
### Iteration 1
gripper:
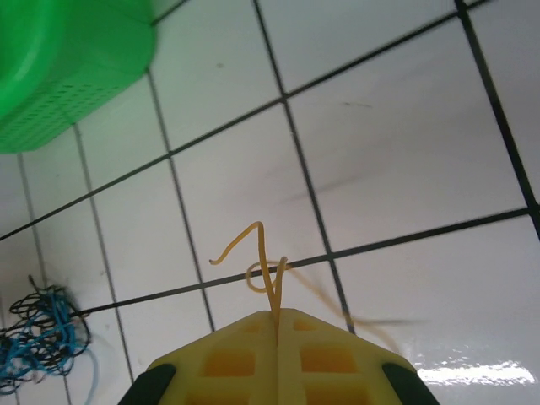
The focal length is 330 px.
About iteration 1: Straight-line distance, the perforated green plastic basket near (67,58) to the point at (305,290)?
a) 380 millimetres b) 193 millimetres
b

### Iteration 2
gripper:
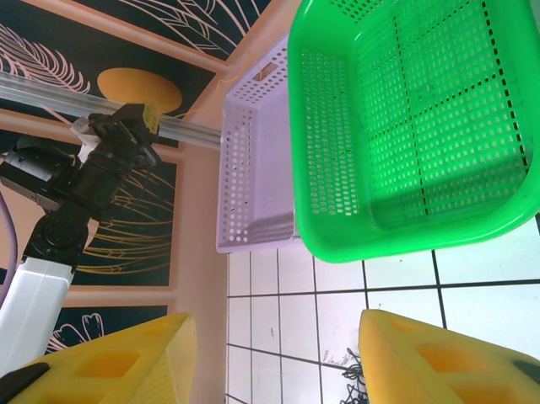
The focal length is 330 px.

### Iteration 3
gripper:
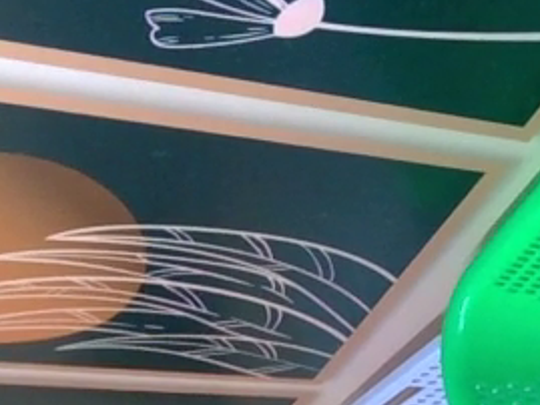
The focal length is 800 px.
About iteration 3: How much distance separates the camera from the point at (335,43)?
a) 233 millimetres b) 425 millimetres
b
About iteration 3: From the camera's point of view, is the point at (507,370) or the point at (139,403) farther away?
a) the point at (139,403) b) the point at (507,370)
a

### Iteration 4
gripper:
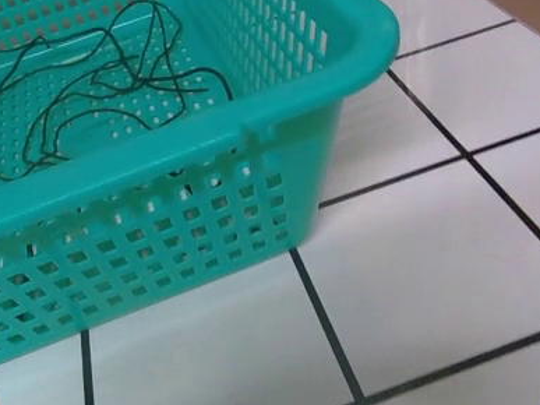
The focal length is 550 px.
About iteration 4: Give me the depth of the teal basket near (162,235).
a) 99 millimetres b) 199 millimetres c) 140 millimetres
b
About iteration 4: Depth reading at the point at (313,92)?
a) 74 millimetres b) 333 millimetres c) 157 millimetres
c
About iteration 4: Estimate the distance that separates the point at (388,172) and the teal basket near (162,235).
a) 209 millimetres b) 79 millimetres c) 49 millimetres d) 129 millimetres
d
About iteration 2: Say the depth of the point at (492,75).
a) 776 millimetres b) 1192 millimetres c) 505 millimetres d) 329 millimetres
d
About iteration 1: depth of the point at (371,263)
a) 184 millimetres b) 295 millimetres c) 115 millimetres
a
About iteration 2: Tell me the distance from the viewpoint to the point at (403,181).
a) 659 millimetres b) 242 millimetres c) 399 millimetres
c
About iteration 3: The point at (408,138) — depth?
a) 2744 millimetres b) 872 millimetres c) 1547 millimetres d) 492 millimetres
d
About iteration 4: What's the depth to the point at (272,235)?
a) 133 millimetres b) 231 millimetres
b
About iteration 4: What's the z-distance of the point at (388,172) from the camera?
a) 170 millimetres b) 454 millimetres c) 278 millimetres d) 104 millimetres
c
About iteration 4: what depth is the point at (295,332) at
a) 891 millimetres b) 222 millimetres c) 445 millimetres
b
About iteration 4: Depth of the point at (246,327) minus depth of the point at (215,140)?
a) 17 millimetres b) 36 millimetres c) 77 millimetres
c
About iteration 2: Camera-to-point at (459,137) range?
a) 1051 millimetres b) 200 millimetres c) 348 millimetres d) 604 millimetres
c
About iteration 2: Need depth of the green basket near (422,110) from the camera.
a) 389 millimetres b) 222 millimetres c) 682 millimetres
a
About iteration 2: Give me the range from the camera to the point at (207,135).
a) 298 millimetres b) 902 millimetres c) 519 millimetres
b
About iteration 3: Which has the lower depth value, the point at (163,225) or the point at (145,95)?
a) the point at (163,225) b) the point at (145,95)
b
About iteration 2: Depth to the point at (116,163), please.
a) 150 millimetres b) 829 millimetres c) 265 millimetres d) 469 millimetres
d
